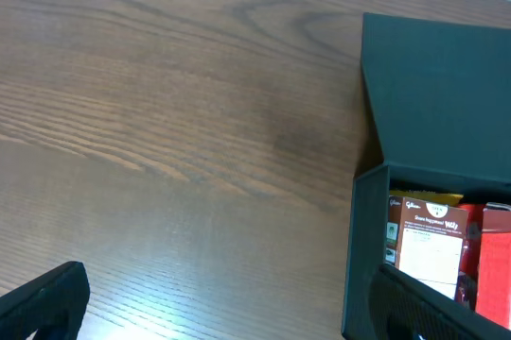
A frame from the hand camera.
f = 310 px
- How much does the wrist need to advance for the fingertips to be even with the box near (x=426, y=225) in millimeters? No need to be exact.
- Something like 169 mm.
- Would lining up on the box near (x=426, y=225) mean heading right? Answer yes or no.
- yes
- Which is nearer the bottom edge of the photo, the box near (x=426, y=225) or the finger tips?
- The finger tips are nearer the bottom of the photo than the box near (x=426, y=225).
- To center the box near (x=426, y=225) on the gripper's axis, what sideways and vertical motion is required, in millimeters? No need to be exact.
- Move 192 mm right and 104 mm down.
